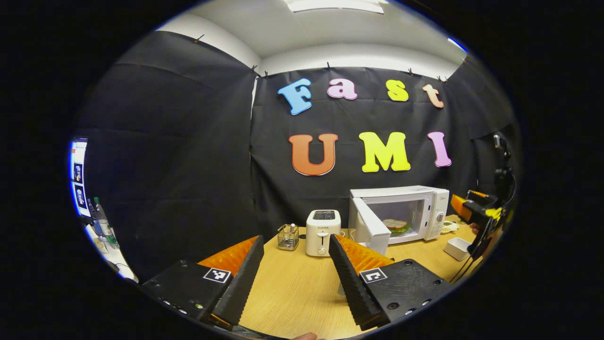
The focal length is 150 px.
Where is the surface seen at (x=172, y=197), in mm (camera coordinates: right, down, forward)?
(-556, 124, 472)

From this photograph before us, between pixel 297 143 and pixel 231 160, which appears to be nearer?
pixel 231 160

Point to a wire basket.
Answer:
(287, 237)

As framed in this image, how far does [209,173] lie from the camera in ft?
2.165

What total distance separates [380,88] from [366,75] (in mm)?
176

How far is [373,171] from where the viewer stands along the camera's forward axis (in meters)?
0.848

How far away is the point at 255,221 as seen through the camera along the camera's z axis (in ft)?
2.968

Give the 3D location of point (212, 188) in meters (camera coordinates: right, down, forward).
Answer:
(-0.446, 0.091, 0.669)

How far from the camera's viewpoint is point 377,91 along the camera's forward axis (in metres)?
0.871

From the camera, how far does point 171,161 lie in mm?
483

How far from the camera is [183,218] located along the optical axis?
1.654ft

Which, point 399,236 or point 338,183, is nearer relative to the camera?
point 399,236

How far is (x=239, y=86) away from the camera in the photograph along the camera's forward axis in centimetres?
82.7

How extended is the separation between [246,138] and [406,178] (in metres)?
1.062

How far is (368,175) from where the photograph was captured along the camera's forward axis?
0.853 metres

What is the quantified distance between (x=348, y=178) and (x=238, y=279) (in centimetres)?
87.3

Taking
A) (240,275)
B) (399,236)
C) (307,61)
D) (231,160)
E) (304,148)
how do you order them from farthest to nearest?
(307,61) → (304,148) → (231,160) → (399,236) → (240,275)

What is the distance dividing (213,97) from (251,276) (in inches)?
36.71
